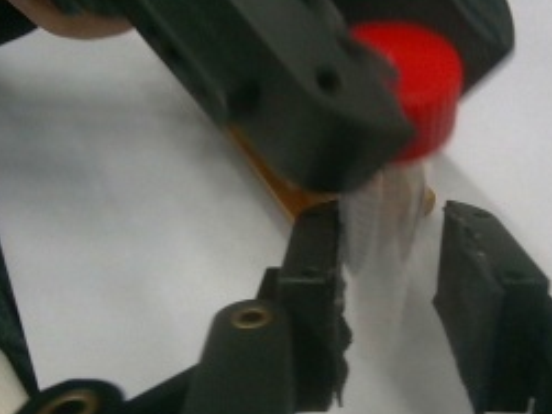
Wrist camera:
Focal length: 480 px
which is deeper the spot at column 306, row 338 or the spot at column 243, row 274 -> For the spot at column 306, row 338 versus the spot at column 243, row 274, the deeper object is the spot at column 243, row 274.
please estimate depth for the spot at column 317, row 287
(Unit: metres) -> The depth at the spot at column 317, row 287 is 0.075 m.
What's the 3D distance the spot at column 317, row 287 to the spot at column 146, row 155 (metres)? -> Measured point to point, the spot at column 317, row 287 and the spot at column 146, row 155 are 0.236 m apart.
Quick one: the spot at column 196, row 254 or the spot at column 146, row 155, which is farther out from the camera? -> Depth comparison of the spot at column 146, row 155 and the spot at column 196, row 254: the farther is the spot at column 146, row 155.
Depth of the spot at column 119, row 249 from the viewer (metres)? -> The distance from the camera to the spot at column 119, row 249 is 0.255 m.
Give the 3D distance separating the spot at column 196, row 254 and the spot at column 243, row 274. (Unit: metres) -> Straight-line distance, the spot at column 196, row 254 to the spot at column 243, row 274: 0.027 m.
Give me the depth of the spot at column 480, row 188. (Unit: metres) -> The distance between the lens and the spot at column 480, row 188 is 0.250 m.
